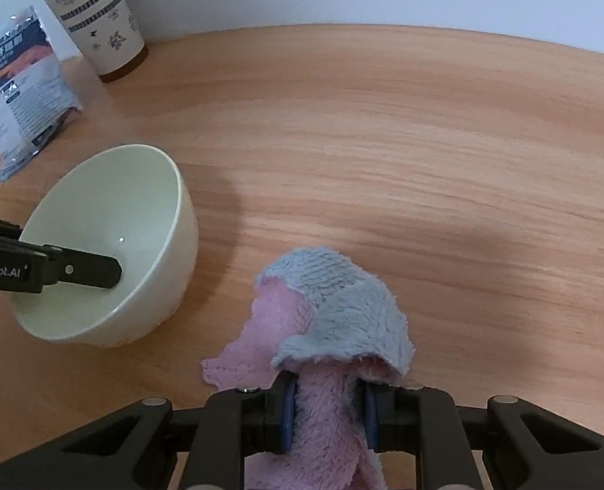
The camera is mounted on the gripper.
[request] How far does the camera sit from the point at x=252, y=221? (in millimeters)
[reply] roughly 262 millimeters
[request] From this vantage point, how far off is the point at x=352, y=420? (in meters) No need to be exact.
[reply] roughly 0.11 meters
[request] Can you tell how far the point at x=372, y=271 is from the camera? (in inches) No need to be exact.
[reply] roughly 9 inches
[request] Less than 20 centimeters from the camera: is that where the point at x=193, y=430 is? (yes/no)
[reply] yes
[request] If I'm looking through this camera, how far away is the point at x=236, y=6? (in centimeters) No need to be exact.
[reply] roughly 39 centimeters
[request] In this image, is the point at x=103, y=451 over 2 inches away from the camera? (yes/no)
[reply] yes
